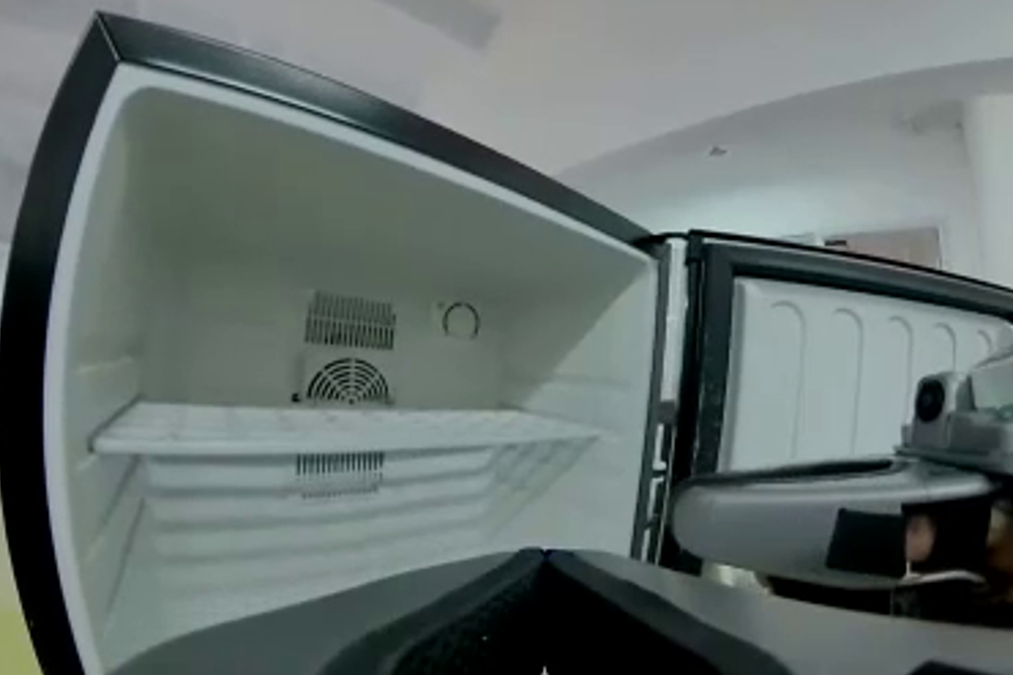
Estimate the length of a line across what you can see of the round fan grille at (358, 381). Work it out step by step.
True size ≈ 7.4 cm
Edges: (309, 381), (386, 381)
Size in pixels = 386 − 309 = 77 px
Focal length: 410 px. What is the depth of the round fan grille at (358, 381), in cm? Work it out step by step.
Distance from the camera = focal length × true size ÷ size in pixels = 410 × 7.4 ÷ 77 = 39.4 cm
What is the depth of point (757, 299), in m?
0.322
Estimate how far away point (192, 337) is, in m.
0.284
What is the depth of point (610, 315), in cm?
37.9
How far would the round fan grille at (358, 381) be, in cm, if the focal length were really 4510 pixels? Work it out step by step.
Distance from the camera = focal length × true size ÷ size in pixels = 4510 × 7.4 ÷ 77 = 433.4 cm
